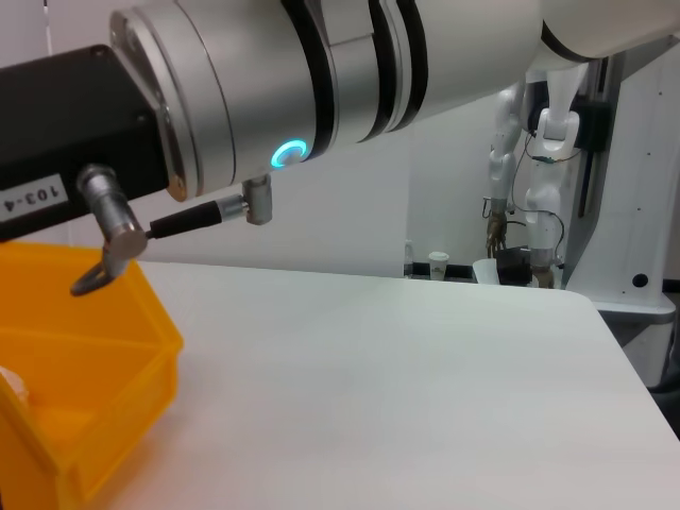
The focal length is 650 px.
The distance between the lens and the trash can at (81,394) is 440 millimeters.
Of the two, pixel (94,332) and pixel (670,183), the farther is pixel (670,183).
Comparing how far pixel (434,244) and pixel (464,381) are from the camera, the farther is pixel (434,244).
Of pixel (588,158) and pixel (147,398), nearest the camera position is pixel (147,398).
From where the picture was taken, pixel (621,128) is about 1810 millimeters away.
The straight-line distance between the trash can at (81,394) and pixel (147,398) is 78 millimeters.
